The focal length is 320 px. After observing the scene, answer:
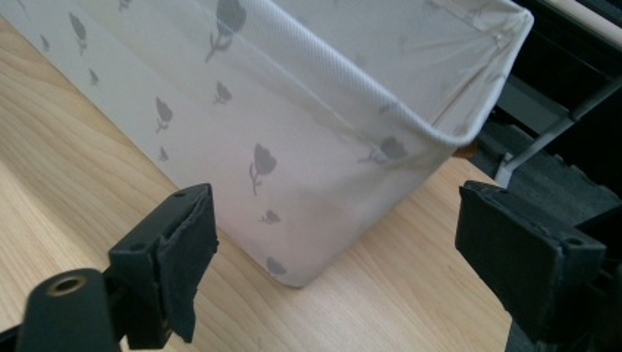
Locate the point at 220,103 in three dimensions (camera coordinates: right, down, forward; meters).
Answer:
(-0.052, -0.042, 0.185)

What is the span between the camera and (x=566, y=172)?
6.362 ft

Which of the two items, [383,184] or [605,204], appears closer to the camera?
[383,184]

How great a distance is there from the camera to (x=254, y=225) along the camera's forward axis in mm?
234

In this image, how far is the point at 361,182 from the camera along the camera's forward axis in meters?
0.16

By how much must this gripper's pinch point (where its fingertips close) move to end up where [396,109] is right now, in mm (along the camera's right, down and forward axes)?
(26, -33, 16)

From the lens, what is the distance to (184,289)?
74 millimetres

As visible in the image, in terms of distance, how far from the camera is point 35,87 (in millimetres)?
300

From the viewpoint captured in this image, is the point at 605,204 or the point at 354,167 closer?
the point at 354,167

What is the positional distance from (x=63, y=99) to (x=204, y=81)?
0.698ft

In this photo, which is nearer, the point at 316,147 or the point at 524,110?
the point at 316,147

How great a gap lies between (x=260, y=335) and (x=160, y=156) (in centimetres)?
16.7

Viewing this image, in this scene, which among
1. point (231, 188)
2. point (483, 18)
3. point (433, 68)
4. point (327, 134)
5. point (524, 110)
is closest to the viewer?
point (327, 134)

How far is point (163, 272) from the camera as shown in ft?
0.21

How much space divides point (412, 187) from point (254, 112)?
91 millimetres

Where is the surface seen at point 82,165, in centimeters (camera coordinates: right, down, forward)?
(-19.5, -0.9, 27.1)

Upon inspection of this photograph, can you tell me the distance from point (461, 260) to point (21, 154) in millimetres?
422

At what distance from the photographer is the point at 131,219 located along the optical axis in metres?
0.26

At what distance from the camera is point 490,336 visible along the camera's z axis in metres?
0.30

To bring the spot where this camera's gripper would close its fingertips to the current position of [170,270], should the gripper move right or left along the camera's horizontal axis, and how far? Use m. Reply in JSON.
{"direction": "left", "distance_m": 0.038}

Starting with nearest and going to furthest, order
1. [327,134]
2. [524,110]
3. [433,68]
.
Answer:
[327,134] < [433,68] < [524,110]

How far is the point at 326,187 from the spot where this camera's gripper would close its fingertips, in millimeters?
60

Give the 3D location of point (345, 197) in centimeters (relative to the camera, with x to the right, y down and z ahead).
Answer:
(1.9, 1.1, 17.0)

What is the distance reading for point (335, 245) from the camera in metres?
0.20

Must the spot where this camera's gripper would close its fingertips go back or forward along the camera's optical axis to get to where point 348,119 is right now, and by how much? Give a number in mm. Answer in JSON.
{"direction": "forward", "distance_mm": 29}

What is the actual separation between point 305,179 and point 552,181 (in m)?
2.18

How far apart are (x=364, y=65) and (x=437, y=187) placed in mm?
185
